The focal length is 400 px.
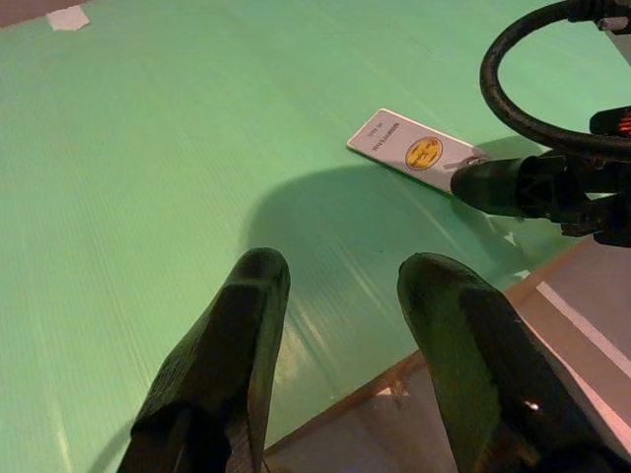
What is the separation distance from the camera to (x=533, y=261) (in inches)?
8.52

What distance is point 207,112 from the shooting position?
0.282 meters

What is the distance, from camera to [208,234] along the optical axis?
228mm

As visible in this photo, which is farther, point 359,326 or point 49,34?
point 49,34

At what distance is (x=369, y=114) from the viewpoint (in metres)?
0.278

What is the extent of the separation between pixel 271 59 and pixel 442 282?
284 mm

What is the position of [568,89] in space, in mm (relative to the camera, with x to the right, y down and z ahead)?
(186, -112, 290)

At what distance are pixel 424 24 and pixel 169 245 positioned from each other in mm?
283

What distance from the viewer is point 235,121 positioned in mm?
277

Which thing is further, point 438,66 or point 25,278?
point 438,66

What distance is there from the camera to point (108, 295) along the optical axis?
0.207 m

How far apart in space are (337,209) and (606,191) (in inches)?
5.17

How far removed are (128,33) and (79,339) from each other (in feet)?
0.894

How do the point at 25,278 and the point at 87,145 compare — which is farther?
the point at 87,145

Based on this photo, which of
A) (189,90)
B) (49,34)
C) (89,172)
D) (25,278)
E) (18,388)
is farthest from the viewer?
(49,34)

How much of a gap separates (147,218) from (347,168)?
126 millimetres

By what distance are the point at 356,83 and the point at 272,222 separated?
0.137 m

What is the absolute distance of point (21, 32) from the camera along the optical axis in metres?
0.343

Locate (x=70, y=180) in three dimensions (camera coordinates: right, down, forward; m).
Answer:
(-0.157, -0.037, 0.250)

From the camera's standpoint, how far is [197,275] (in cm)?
21.4

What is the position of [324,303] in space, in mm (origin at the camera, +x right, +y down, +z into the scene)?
(4, 33, 206)

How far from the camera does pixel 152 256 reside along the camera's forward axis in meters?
0.219

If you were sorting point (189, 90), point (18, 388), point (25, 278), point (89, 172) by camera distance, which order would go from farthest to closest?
point (189, 90) > point (89, 172) > point (25, 278) > point (18, 388)
